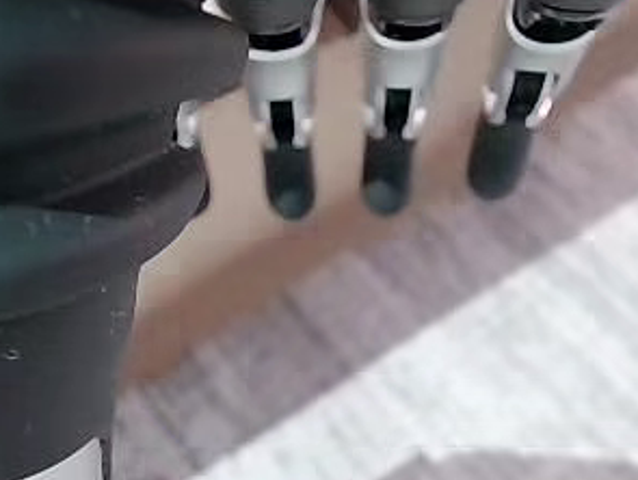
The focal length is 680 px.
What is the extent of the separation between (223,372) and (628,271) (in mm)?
368

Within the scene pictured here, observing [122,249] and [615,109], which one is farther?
[615,109]

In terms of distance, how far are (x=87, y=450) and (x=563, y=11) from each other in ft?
0.39

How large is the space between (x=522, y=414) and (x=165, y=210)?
53.2 centimetres

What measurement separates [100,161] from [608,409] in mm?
578

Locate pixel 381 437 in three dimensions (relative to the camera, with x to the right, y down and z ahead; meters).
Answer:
(0.051, 0.158, 0.532)

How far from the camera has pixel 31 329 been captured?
6.1cm

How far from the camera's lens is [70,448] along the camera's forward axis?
0.07 m

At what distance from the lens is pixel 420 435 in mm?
535

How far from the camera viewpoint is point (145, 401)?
0.53 metres

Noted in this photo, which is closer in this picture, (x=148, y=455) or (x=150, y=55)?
(x=150, y=55)

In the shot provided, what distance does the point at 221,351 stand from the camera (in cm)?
55.7

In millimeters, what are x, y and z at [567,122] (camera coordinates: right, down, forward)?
(233, -106, 691)

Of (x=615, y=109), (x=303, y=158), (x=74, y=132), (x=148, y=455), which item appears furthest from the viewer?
(x=615, y=109)

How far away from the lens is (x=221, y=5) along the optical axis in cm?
11.5

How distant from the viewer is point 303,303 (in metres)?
0.58

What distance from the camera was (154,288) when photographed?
33.0 centimetres

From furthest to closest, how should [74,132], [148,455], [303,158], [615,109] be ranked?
1. [615,109]
2. [148,455]
3. [303,158]
4. [74,132]

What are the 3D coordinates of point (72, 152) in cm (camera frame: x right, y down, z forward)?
(-2.1, -0.7, 6.0)

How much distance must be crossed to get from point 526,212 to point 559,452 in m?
0.22

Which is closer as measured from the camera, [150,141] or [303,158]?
[150,141]

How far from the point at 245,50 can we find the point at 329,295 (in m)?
0.52

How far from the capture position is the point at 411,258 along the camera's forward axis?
61.2 centimetres
